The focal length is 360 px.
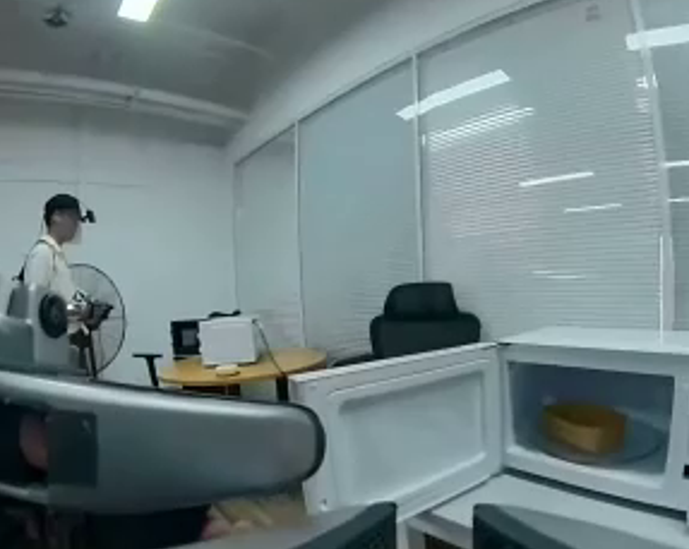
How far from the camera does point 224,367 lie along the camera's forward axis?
1.906 m

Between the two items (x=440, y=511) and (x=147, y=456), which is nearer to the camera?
(x=147, y=456)

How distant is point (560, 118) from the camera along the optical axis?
1224mm

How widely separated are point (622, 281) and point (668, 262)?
0.577 feet

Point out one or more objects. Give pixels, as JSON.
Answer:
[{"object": "person", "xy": [61, 272]}]

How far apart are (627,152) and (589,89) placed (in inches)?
12.13

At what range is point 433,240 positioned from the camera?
1.693 meters

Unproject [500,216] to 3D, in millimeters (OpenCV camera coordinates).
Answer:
(641, -256, 1420)

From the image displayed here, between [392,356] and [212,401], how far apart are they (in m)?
1.557

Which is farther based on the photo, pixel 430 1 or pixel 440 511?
pixel 430 1

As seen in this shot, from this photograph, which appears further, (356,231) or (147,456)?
(356,231)

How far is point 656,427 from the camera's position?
481 mm

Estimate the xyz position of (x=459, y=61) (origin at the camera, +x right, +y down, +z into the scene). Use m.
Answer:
(0.508, -1.061, 1.604)

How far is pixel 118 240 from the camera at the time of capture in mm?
2911

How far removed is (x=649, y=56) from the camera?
94.7 centimetres

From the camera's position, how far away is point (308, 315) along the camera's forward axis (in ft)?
8.170

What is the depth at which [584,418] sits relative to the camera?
0.583 m

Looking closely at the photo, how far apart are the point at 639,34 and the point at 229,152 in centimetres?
333.7
